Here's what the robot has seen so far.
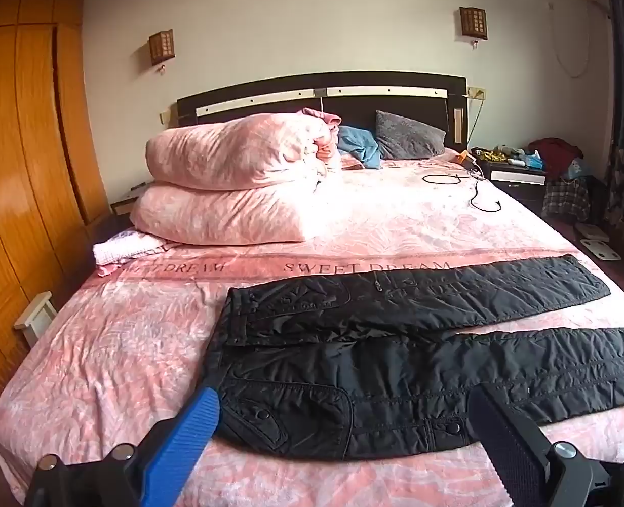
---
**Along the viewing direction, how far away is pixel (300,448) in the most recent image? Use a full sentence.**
The depth of pixel (300,448) in the most recent image is 0.35 meters.

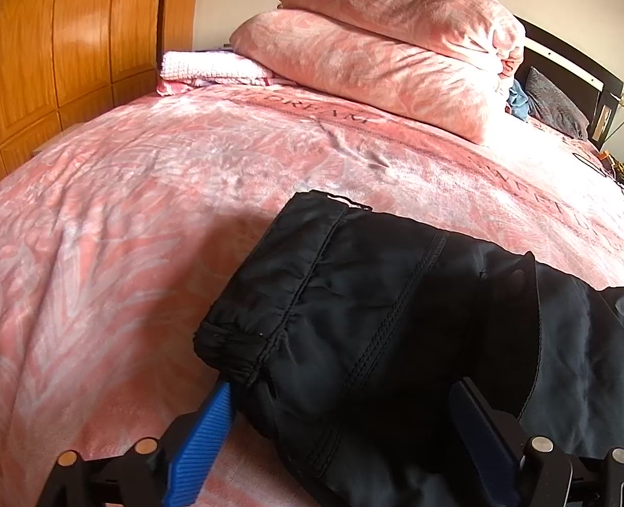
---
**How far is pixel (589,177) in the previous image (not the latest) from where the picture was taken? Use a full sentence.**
The image puts pixel (589,177) in the previous image (not the latest) at a depth of 1.84 meters.

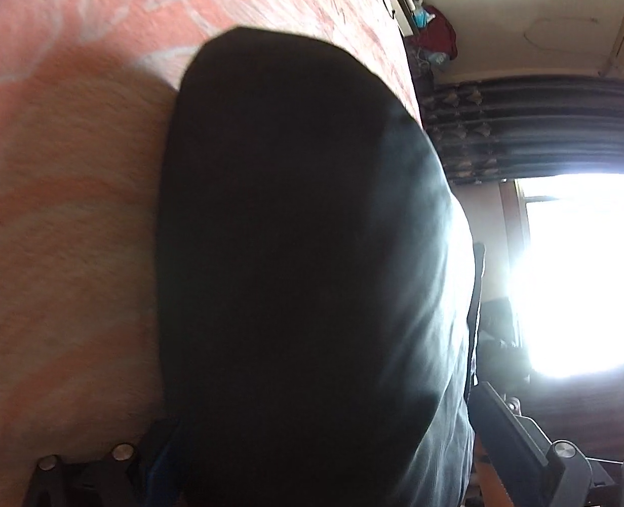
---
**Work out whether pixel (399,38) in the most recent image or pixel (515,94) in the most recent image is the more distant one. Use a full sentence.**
Seen from the camera, of pixel (399,38) in the most recent image and pixel (515,94) in the most recent image the further one is pixel (515,94) in the most recent image.

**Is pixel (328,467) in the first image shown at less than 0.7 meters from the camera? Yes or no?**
Yes.

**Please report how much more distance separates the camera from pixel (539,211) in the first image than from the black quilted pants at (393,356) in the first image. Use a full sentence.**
The depth gap between the black quilted pants at (393,356) in the first image and the farther pixel (539,211) in the first image is 1.32 meters.

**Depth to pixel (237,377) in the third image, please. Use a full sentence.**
Pixel (237,377) in the third image appears at a camera distance of 0.08 meters.

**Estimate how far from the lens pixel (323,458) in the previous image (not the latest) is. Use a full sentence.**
Pixel (323,458) in the previous image (not the latest) has a depth from the camera of 0.10 meters.

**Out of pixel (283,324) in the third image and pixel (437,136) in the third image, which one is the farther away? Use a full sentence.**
From the camera's viewpoint, the farther of pixel (283,324) in the third image and pixel (437,136) in the third image is pixel (437,136) in the third image.

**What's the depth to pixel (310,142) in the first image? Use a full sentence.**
The estimated depth of pixel (310,142) in the first image from the camera is 0.95 meters.

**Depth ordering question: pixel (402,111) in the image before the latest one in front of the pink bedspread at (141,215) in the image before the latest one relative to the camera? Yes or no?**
No.

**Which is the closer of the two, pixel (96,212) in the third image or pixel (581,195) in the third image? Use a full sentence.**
Between pixel (96,212) in the third image and pixel (581,195) in the third image, the one closer to the camera is pixel (96,212) in the third image.

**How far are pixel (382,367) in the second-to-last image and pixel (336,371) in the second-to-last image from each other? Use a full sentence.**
Taking depth into account, pixel (382,367) in the second-to-last image and pixel (336,371) in the second-to-last image are 0.02 meters apart.

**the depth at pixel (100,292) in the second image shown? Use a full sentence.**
The image puts pixel (100,292) in the second image shown at a depth of 0.18 meters.

